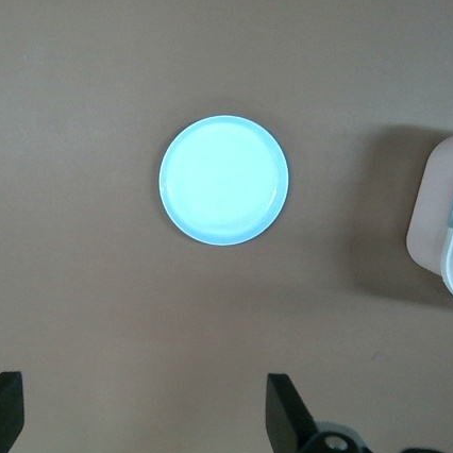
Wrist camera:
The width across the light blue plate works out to 7.3 in.
